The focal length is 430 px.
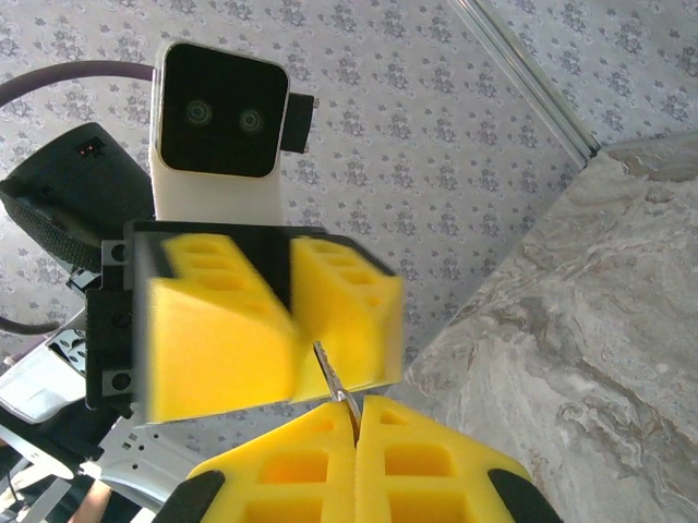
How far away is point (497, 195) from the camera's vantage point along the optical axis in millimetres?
825

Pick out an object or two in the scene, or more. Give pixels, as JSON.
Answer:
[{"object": "key", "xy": [336, 385]}]

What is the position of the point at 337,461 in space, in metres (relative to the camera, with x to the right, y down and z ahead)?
(-0.002, 0.031, 0.067)

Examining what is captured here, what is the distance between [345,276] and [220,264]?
0.036 metres

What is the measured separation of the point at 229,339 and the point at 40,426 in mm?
426

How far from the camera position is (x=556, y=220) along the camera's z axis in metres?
0.721

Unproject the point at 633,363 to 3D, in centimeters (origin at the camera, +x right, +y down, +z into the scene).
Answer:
(29.3, 10.5, 43.8)

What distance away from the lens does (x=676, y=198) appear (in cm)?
54.9

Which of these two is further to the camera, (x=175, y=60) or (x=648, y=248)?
(x=648, y=248)

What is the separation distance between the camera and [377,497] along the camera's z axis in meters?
0.057

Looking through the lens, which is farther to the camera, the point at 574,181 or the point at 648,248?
the point at 574,181

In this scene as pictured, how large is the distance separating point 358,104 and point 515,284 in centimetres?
40.7

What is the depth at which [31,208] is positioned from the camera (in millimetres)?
194

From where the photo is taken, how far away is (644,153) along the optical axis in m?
0.671

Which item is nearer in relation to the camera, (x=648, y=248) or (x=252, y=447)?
(x=252, y=447)

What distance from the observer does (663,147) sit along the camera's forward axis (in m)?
0.643

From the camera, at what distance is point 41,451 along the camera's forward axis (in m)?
0.389

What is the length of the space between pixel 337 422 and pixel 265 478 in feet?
0.059
